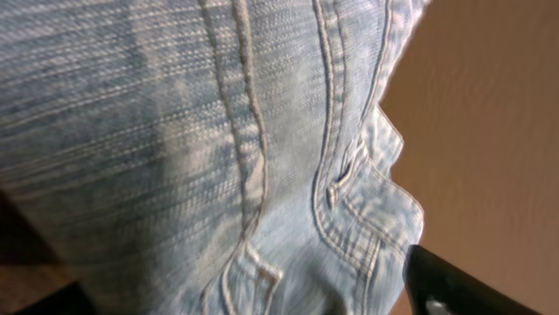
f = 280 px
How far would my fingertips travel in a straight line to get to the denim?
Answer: 5.4 cm
